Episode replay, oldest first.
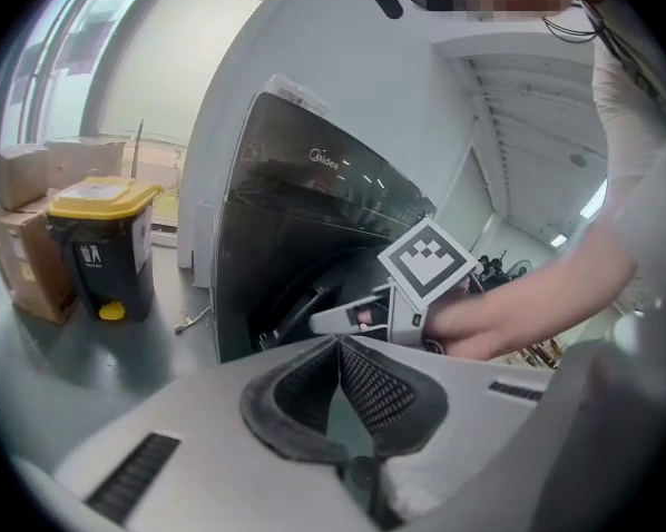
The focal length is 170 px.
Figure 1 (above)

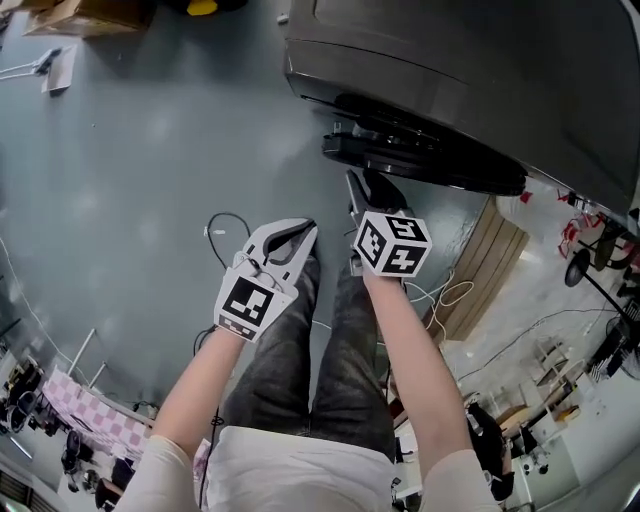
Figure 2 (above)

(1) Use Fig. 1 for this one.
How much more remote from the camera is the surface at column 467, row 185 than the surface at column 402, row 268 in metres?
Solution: 2.064m.
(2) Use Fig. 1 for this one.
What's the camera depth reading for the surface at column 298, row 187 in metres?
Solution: 0.212m.
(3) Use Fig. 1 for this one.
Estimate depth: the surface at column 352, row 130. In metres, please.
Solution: 0.914m.
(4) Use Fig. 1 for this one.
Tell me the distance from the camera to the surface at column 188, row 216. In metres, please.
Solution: 0.780m.
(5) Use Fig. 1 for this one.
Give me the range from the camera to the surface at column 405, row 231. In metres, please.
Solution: 0.412m.
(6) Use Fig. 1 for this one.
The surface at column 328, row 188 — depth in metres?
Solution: 0.233m.
